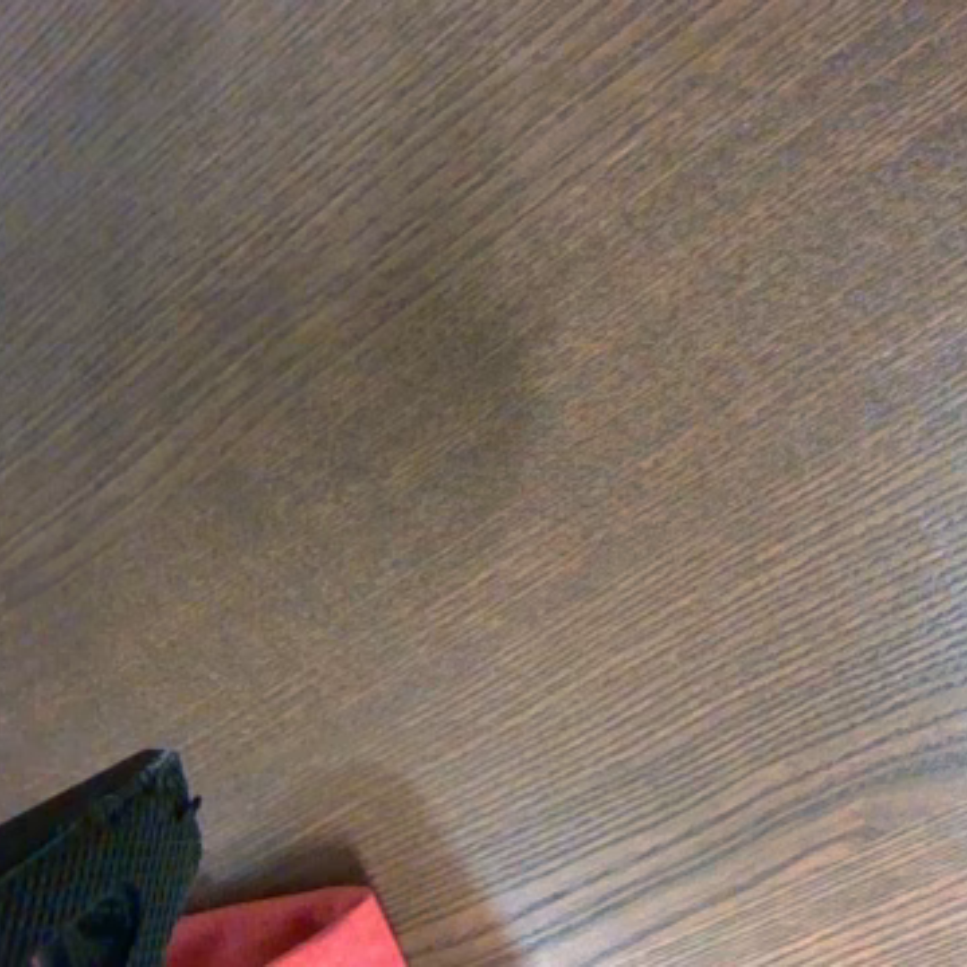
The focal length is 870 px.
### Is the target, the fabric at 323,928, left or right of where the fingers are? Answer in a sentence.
The answer is left.

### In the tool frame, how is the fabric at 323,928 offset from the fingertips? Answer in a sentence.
Go 7.6 centimeters left, 14.0 centimeters down and 9.4 centimeters forward.

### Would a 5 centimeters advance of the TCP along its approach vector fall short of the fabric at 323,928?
yep

